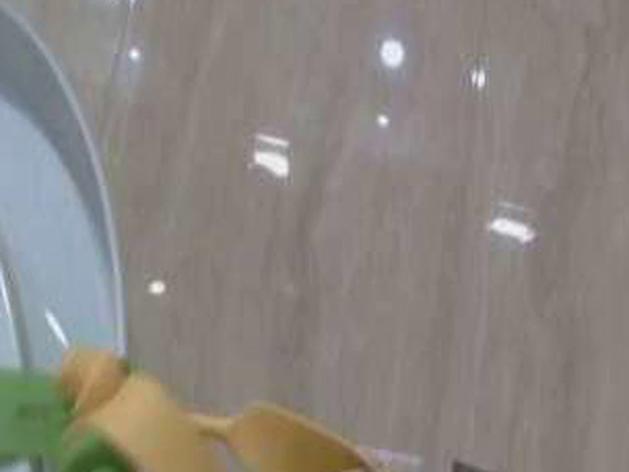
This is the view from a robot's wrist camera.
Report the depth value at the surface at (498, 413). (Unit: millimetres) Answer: 471 mm
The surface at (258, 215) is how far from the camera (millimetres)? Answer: 531 mm
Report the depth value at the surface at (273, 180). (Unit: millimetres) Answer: 538 mm
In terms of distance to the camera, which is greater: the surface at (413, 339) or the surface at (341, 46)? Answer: the surface at (341, 46)
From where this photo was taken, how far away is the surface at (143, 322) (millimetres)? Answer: 509 mm
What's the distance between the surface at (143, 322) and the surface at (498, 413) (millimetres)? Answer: 265 mm
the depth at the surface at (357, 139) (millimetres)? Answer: 545 mm
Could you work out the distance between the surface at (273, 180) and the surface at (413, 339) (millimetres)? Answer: 145 mm
